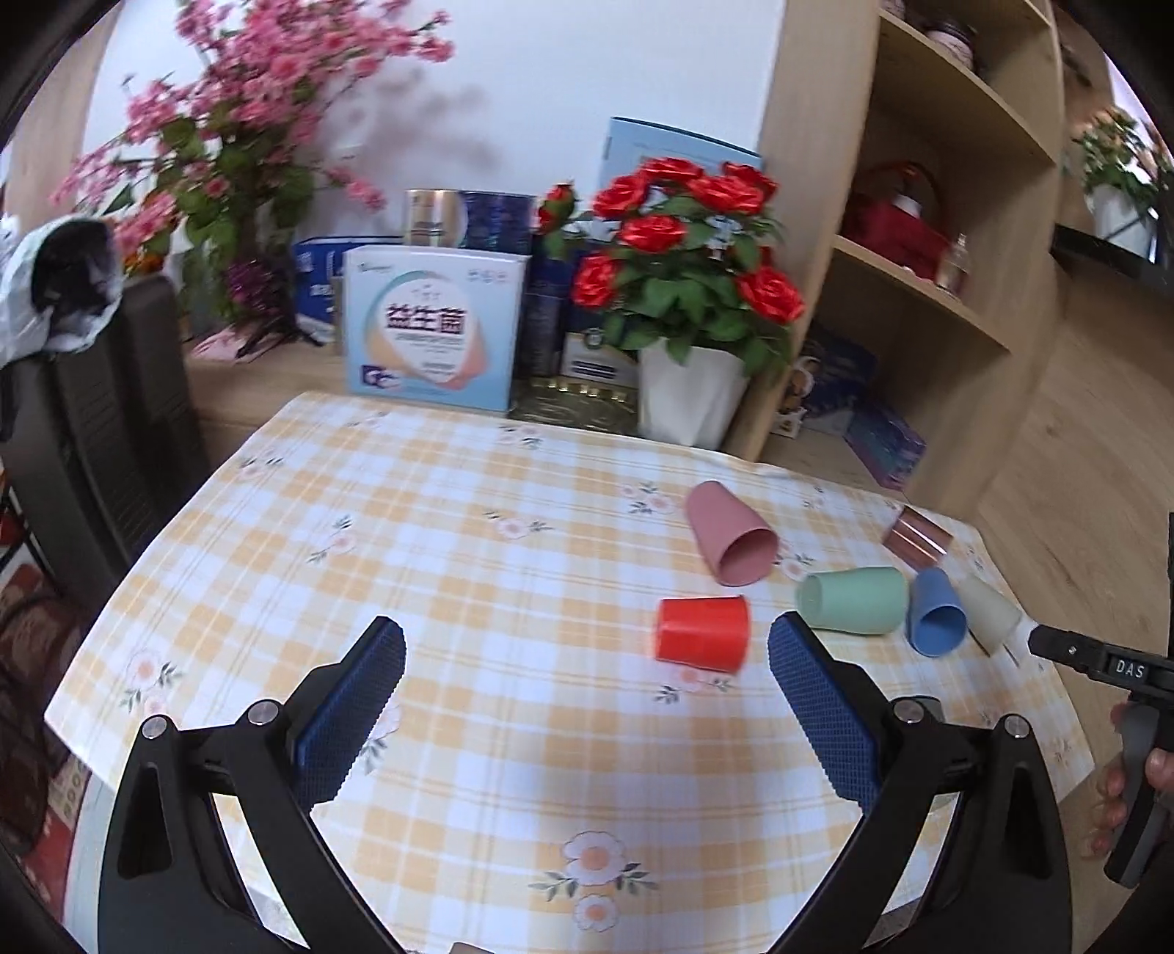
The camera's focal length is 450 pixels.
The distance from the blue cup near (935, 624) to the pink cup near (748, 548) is 26.5 centimetres.
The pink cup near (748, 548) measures 6.7 centimetres across.
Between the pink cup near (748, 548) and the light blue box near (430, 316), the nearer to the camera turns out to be the pink cup.
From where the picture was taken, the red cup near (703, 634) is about 31.0 centimetres away.
